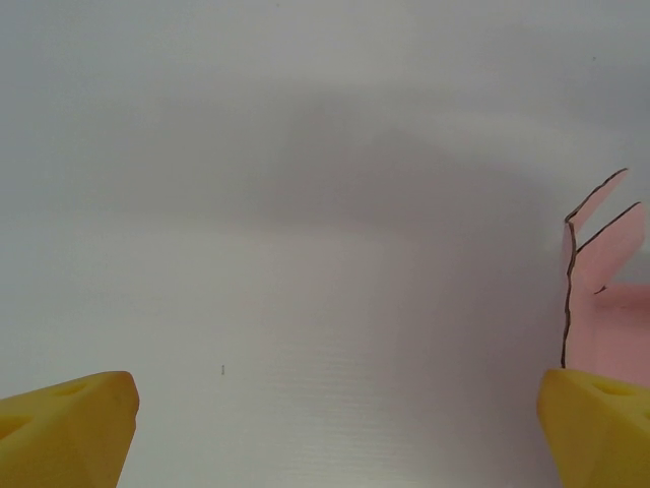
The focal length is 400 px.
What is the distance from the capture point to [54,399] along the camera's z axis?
76mm

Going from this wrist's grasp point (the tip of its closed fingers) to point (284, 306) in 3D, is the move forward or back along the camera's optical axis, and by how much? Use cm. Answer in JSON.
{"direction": "forward", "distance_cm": 16.0}

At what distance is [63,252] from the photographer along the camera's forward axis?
0.25m

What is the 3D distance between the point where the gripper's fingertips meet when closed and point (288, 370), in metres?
0.16

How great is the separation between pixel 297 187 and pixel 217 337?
110mm

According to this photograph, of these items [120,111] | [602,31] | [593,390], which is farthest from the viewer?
[602,31]

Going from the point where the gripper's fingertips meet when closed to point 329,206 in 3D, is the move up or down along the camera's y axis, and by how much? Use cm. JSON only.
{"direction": "up", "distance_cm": 5.9}

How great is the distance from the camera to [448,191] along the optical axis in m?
0.28

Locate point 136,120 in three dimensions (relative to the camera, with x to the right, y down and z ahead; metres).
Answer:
(-0.128, -0.085, 0.274)

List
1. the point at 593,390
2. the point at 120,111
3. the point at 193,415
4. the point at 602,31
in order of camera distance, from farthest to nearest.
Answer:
the point at 602,31 > the point at 120,111 > the point at 193,415 > the point at 593,390

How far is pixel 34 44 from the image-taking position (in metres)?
0.28

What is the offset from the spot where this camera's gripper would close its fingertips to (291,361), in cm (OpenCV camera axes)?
(-2.0, 3.8, 15.3)

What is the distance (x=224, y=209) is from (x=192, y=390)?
0.12 meters

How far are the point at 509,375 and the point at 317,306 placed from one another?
0.427 ft

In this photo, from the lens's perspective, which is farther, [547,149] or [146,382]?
[547,149]

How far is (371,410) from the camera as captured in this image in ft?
0.80

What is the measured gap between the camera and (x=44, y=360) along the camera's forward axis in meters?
0.24

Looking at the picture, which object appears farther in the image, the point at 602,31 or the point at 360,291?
the point at 602,31

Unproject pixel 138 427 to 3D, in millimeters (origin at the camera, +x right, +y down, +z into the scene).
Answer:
(-109, 108, 234)

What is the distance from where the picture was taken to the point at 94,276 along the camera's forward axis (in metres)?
0.25

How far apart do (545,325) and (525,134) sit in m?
0.14

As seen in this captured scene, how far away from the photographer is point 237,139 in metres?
0.28

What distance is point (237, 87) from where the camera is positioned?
283mm

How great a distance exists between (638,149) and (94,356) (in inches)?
15.72

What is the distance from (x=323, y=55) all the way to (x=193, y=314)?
0.20 metres

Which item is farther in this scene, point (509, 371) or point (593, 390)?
point (509, 371)

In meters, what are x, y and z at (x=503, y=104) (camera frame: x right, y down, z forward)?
(0.134, -0.103, 0.292)
